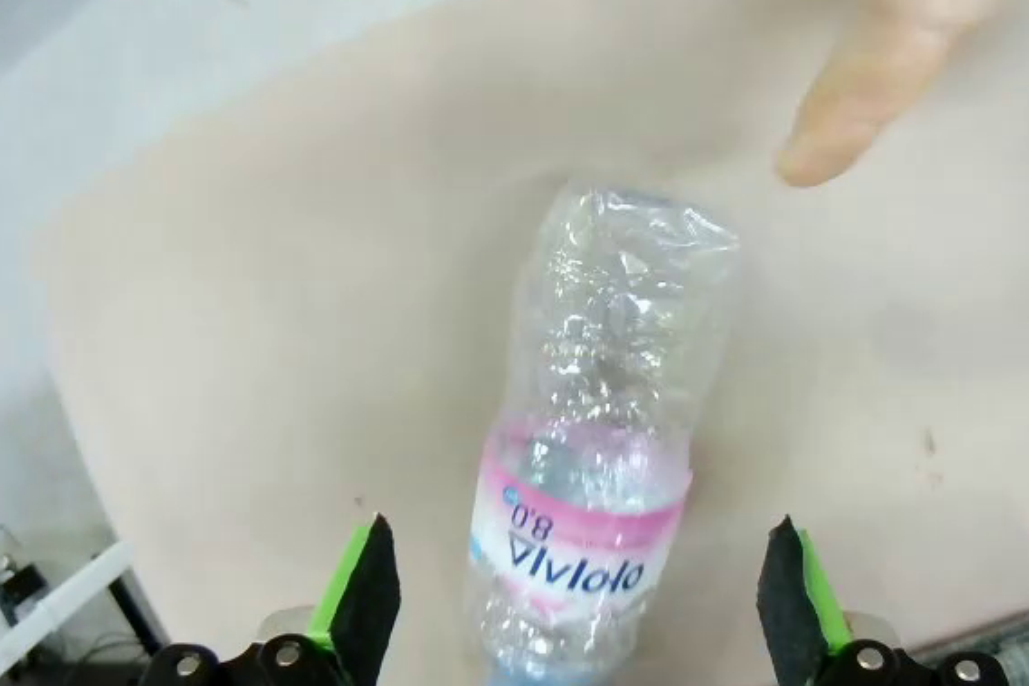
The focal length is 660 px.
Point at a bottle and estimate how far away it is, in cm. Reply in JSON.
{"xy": [624, 285], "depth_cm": 14.4}
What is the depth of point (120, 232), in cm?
20.4
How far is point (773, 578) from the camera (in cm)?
13.4
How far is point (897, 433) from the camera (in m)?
0.18
